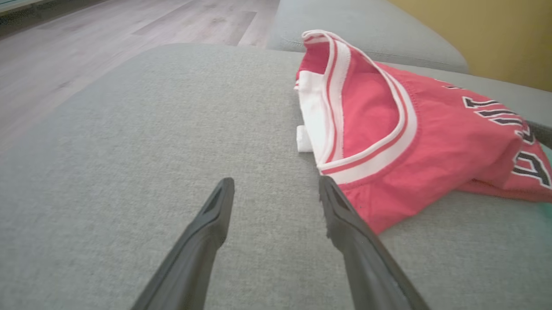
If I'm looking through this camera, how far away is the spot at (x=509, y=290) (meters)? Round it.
0.13 meters
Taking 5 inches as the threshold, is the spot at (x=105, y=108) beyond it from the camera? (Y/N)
Y
